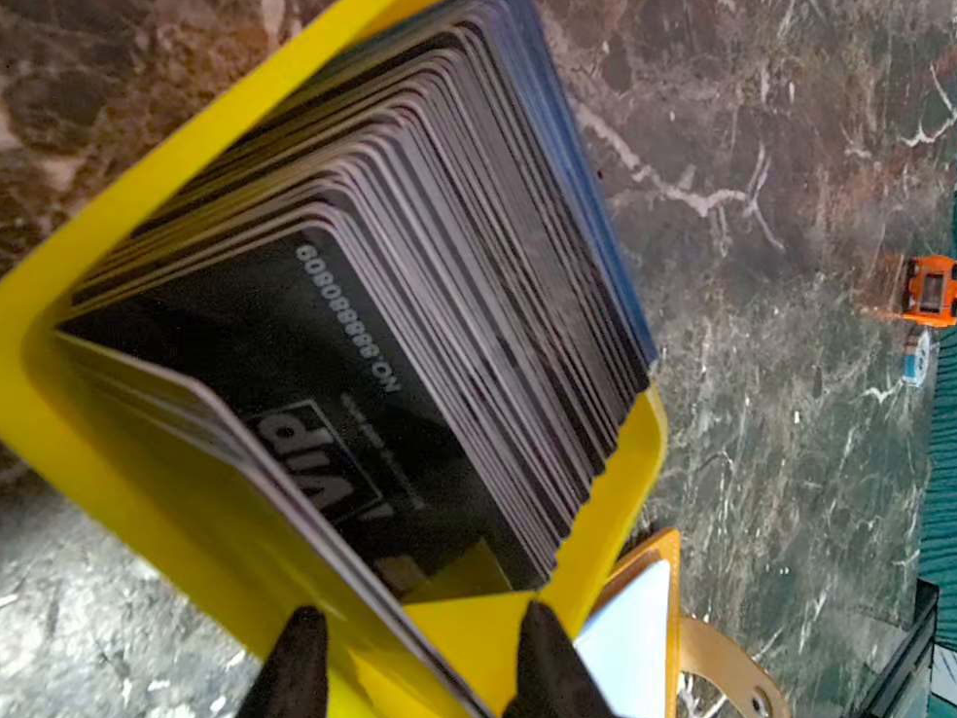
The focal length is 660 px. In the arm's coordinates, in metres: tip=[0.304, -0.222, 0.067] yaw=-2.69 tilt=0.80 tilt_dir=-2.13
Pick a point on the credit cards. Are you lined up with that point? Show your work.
Credit cards: pixel (459, 226)
Going straight down, the gripper lands at: (233, 517)
Offset right in the picture ≈ 0.015 m
Offset up in the picture ≈ 0.056 m
Picture right, in the arm's axes = (cos(yaw), sin(yaw)) = (cos(-2.69), sin(-2.69)) = (-0.900, -0.436)
Picture up, in the arm's axes = (-sin(yaw), cos(yaw)) = (0.436, -0.900)
Move = offset right × picture right + offset up × picture up = 0.015 × (-0.900, -0.436) + 0.056 × (0.436, -0.900) = (0.011, -0.057) m
Target = tip + move = (0.304, -0.222) + (0.011, -0.057) = (0.315, -0.279) m
Length of the move = √(0.011² + (-0.057)²) = 0.058 m
Lined up (within 0.02 m)? 0.058 ≥ 0.02, so no
